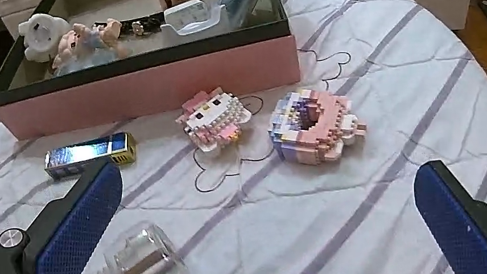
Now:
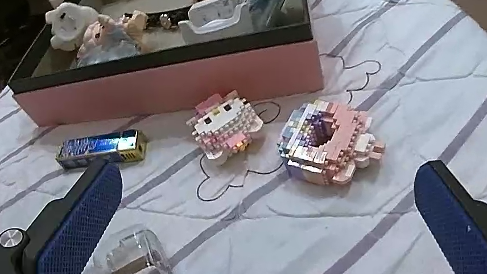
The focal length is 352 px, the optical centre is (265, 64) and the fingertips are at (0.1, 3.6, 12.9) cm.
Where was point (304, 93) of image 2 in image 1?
[283, 86]
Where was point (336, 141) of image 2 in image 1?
[323, 122]
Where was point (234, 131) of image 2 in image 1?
[226, 123]
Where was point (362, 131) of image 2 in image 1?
[345, 113]
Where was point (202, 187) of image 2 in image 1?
[199, 179]
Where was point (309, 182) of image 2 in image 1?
[301, 162]
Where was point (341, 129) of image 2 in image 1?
[326, 112]
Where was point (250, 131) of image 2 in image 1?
[240, 123]
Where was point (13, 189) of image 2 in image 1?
[1, 205]
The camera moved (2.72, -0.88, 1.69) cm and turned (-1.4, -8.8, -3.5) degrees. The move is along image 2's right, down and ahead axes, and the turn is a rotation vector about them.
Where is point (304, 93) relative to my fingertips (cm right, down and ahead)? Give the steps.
Same point in image 1: (283, 86)
Lens distortion: small
Without the rotation = (283, 86) rotated by (1.4, 8.8, 3.5) degrees = (337, 80)
Shift in x = 337 − 304 = 33 px
Pixels from centre = 337 − 265 = 72 px
Depth = (focal length × move right − pixels from centre × move ahead) ÷ shift = (352 × 2.72 − 72 × 1.69) ÷ 33 = (957.44 − 121.68) ÷ 33 = 835.76 ÷ 33 = 25.3 cm
Right of the camera = (x − centre x) × depth ÷ focal length = (304 − 265) × 25.3 ÷ 352 = 2.8 cm
Down from the camera = (y − centre y) × depth ÷ focal length = (93 − 64) × 25.3 ÷ 352 = 2.1 cm
From the fingertips = (right, down, depth) − fingertips = (2.8, 2.1, 25.3) − (0.1, 3.6, 12.9) = (2.7, -1.5, 12.4) cm
Between the fingers? no
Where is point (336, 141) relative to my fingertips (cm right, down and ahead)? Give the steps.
Same point in image 1: (323, 122)
Lens distortion: small
Without the rotation = (323, 122) rotated by (1.4, 8.8, 3.5) degrees = (376, 120)
Shift in x = 376 − 336 = 40 px
Pixels from centre = 376 − 265 = 111 px
Depth = (focal length × move right − pixels from centre × move ahead) ÷ shift = (352 × 2.72 − 111 × 1.69) ÷ 40 = (957.44 − 187.59) ÷ 40 = 769.85 ÷ 40 = 19.2 cm
Right of the camera ≈ 4.0 cm
Down from the camera ≈ 4.3 cm
From the fingertips = (right, down, depth) − fingertips = (4.0, 4.3, 19.2) − (0.1, 3.6, 12.9) = (3.9, 0.7, 6.3) cm
Between the fingers? no
